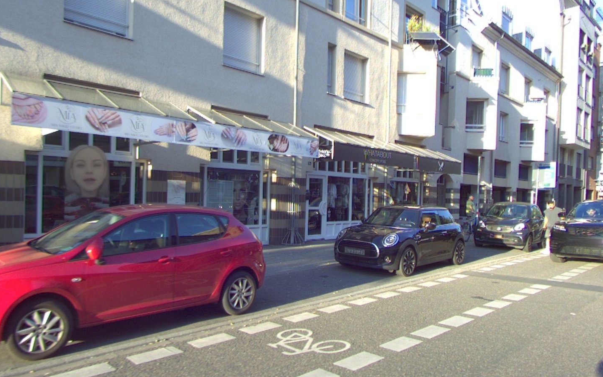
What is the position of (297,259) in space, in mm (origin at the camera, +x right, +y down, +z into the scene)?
(-122, 1657, 10127)

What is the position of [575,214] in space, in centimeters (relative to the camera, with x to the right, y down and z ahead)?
(746, 70, 1221)

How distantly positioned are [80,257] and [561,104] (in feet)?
122

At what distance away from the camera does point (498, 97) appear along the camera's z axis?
2466cm

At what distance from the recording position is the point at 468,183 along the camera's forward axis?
25106mm

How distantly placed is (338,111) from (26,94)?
987 centimetres

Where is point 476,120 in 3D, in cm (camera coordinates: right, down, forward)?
(940, -354, 2368)

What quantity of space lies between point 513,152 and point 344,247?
21145 millimetres

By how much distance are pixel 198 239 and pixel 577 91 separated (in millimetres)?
36428

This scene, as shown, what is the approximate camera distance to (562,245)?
11174 millimetres

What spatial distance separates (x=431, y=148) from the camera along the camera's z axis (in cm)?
1854

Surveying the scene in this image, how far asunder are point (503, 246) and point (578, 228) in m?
3.88

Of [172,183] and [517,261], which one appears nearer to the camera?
[172,183]

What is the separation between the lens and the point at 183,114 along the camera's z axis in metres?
10.2

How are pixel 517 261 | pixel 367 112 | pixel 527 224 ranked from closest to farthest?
pixel 517 261 < pixel 527 224 < pixel 367 112

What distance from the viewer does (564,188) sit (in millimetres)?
35713

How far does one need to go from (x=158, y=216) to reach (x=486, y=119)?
20985 millimetres

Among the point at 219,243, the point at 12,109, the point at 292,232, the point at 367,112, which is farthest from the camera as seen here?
the point at 367,112

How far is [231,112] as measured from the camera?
11.2m

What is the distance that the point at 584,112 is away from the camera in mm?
34904

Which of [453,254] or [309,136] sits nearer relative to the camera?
[453,254]

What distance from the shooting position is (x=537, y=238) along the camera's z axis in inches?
559

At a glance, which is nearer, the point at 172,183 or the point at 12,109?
the point at 12,109
